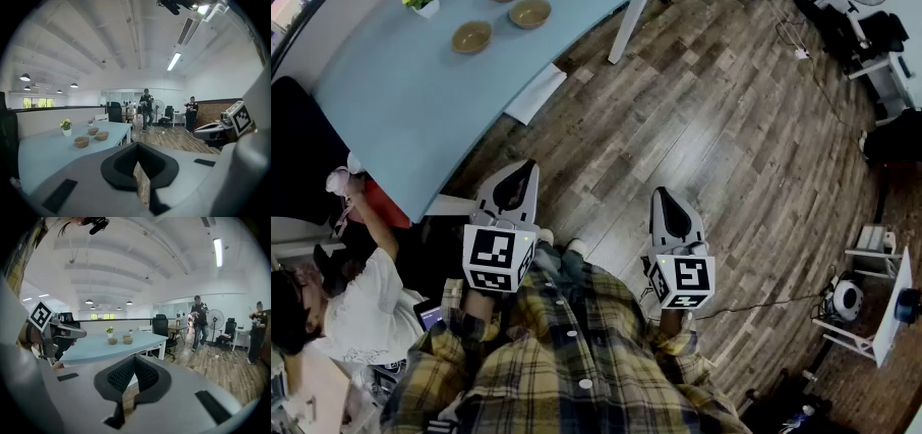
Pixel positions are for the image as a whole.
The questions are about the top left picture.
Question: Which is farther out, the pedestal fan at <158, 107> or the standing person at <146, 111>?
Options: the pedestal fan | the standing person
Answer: the pedestal fan

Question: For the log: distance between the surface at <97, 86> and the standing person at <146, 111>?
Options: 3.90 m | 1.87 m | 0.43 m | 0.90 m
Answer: 3.90 m

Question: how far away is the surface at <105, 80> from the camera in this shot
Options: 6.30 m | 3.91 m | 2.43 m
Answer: 3.91 m

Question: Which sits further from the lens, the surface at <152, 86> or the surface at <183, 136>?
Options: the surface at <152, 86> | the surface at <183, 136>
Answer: the surface at <152, 86>

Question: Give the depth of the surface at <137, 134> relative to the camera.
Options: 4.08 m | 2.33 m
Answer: 2.33 m

